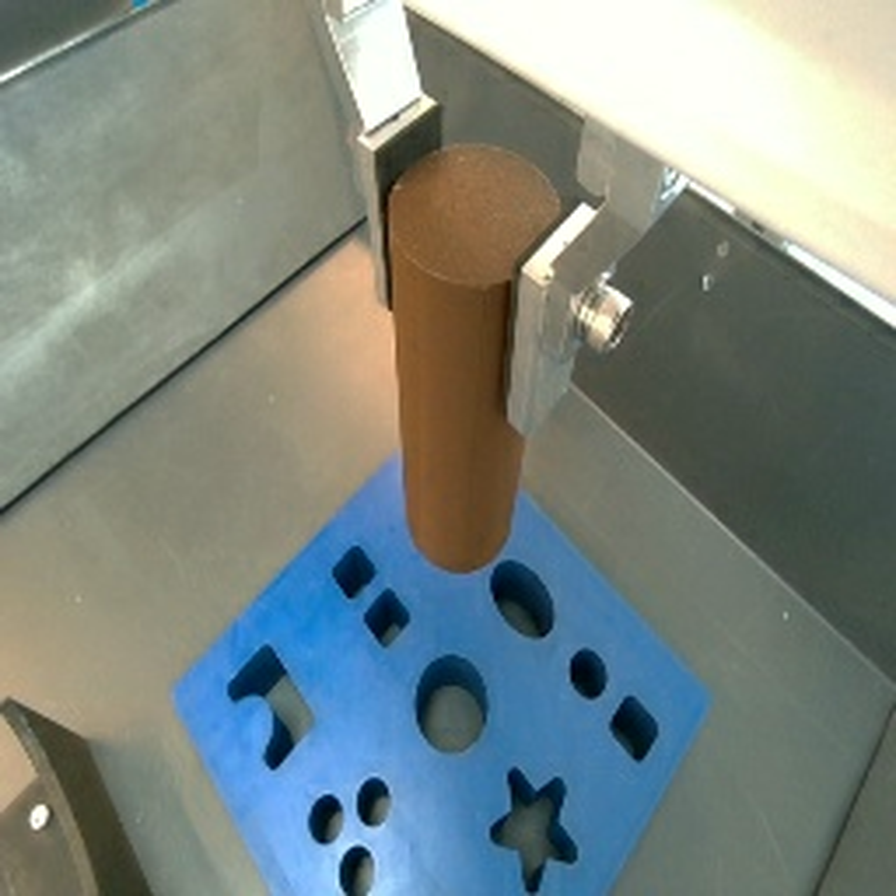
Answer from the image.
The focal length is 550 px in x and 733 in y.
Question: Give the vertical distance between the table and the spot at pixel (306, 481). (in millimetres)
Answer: approximately 0 millimetres

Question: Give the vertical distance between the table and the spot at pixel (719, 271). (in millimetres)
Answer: approximately 143 millimetres

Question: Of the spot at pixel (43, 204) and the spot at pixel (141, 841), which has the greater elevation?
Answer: the spot at pixel (43, 204)

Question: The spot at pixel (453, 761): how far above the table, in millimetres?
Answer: approximately 50 millimetres

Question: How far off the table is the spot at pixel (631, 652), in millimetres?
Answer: approximately 50 millimetres

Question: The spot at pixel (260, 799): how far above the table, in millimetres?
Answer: approximately 50 millimetres

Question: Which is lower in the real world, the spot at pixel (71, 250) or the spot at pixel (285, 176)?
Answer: the spot at pixel (285, 176)

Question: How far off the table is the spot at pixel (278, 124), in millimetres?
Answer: approximately 71 millimetres

